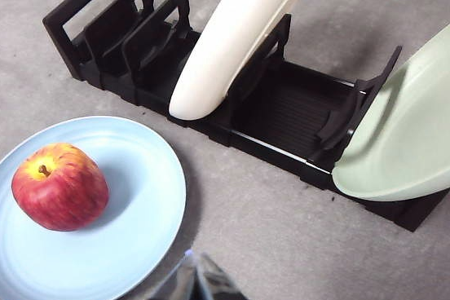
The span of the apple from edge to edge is 3 inches.
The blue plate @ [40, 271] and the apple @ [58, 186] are 3 inches apart.
